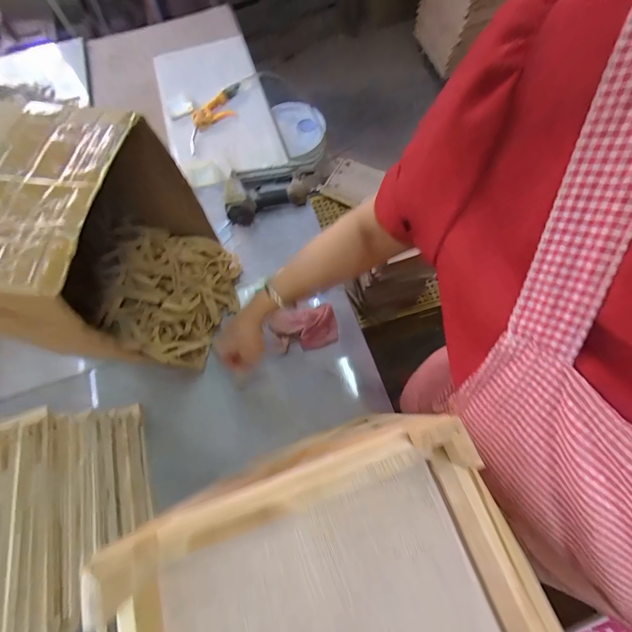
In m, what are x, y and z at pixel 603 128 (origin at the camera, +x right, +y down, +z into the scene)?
(0.131, -0.085, 0.144)

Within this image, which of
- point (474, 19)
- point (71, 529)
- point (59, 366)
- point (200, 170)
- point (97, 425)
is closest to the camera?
point (71, 529)

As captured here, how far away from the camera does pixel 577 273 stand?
158 millimetres

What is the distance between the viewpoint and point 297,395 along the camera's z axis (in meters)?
0.602

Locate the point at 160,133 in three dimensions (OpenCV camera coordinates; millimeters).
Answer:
(-701, -822, 1436)

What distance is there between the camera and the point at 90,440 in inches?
18.63

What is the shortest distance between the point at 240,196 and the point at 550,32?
2.169ft

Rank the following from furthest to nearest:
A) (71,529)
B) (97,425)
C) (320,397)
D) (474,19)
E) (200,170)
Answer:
(474,19) > (200,170) > (320,397) > (97,425) > (71,529)

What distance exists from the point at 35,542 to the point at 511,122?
0.573 meters

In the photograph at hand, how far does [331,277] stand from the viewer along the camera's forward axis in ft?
1.422

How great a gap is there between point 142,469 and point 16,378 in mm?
344

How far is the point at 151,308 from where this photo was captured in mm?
569

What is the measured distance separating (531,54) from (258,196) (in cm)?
65.6

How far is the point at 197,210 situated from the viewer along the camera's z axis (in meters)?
0.587

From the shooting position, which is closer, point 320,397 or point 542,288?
point 542,288

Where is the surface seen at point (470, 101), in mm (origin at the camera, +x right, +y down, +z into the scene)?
(90, -124, 184)

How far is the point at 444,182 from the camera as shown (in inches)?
9.18

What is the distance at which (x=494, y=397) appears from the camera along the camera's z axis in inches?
7.96

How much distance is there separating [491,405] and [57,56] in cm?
196.6

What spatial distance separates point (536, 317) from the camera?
0.173 metres

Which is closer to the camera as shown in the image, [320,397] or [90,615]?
[90,615]

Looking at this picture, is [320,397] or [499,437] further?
[320,397]

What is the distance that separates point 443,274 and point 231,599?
263 millimetres
